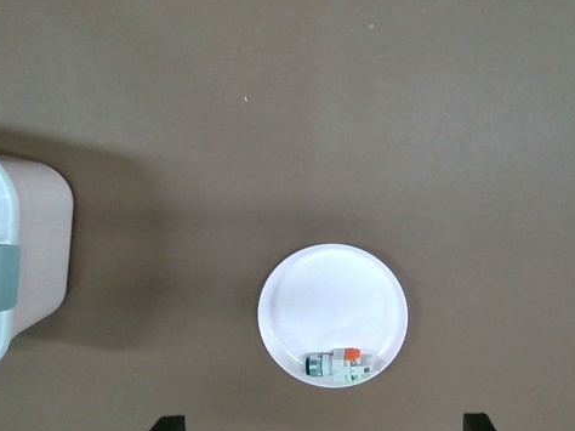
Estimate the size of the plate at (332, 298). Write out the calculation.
Real size: about 18.3 cm
Edges: (257, 315), (406, 315)
Size in pixels = 406 - 257 = 149 px
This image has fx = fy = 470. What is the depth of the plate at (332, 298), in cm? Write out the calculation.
Distance from the camera = focal length * real size / size in pixels = 470 * 18.3 / 149 = 57.7 cm
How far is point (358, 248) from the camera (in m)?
0.564
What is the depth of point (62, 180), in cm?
55.2
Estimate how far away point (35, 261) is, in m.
0.498
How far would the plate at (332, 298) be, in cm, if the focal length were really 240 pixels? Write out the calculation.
Distance from the camera = focal length * real size / size in pixels = 240 * 18.3 / 149 = 29.5 cm
